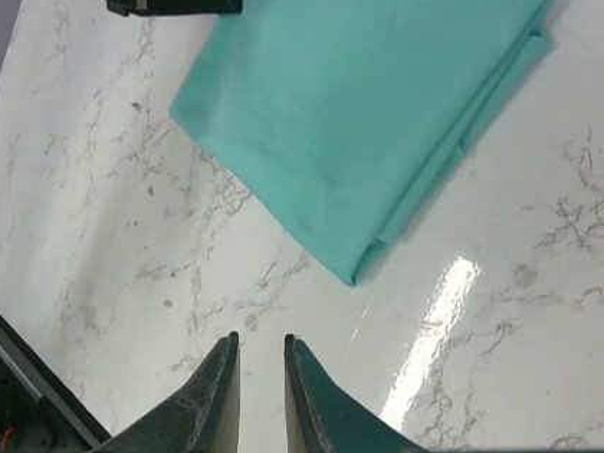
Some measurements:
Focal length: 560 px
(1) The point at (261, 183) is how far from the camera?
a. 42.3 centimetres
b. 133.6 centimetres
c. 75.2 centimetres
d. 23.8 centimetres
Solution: a
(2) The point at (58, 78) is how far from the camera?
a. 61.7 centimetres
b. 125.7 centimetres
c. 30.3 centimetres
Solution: a
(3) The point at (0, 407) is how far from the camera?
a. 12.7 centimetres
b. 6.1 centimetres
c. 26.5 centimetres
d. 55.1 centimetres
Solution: d
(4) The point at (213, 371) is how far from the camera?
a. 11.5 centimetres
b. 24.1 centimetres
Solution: a
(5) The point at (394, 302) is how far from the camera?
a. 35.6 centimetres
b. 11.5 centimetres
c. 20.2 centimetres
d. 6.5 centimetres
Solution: a
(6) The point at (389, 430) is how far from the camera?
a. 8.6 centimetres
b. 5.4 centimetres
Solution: a
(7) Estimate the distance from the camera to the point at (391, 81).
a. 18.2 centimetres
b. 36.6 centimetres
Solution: b
